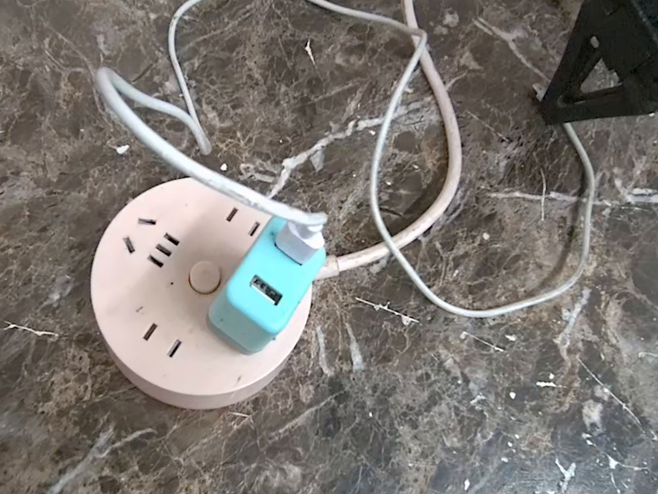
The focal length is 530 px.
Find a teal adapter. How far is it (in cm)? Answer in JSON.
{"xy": [256, 303], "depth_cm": 18.9}
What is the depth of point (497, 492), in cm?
25.4
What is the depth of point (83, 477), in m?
0.23
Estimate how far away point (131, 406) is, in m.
0.24
